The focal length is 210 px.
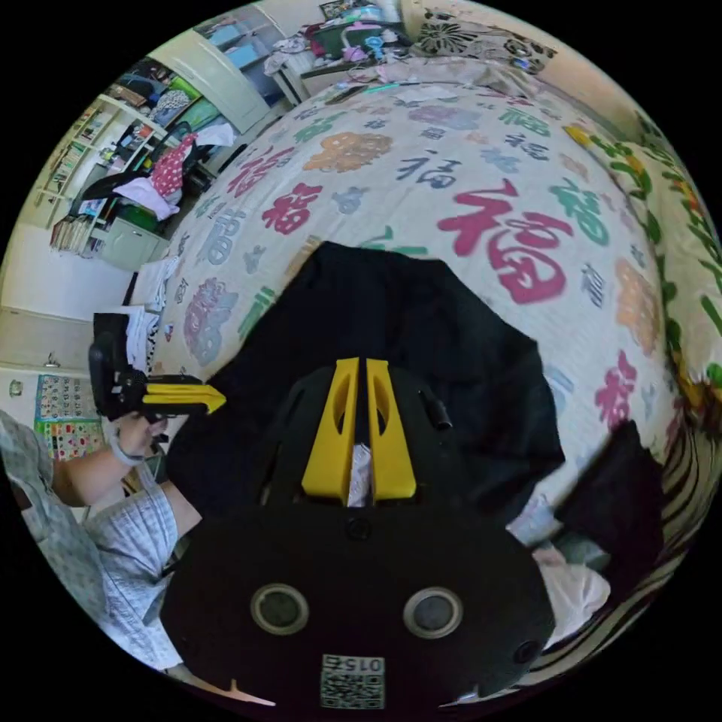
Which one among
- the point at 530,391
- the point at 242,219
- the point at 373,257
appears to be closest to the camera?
the point at 530,391

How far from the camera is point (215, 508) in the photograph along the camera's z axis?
279mm

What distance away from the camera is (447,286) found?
21.1 centimetres

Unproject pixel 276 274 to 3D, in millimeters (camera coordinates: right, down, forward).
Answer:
(-133, -141, 292)

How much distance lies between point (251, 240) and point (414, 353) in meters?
0.35

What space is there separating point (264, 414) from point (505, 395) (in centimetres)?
29.6

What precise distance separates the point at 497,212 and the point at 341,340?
0.899ft

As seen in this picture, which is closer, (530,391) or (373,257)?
(530,391)

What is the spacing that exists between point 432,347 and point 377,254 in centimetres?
13.3

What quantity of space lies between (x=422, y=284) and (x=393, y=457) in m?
0.20

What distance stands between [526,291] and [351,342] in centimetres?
21.7

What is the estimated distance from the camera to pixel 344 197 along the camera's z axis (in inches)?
10.53

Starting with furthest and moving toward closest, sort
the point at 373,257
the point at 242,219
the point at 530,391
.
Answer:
the point at 242,219 → the point at 373,257 → the point at 530,391

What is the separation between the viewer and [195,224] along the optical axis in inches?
15.75

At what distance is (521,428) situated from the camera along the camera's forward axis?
0.595ft

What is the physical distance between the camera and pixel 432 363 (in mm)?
219

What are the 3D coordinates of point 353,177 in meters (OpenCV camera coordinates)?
(-0.015, -0.313, 0.266)

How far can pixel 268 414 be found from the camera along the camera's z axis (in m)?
0.27

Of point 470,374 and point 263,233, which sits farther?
point 263,233

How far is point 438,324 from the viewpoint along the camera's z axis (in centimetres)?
21.7

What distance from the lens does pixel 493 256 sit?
0.21 m

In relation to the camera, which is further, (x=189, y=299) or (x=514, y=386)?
(x=189, y=299)

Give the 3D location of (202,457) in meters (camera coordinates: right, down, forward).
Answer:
(-0.290, 0.164, 0.298)
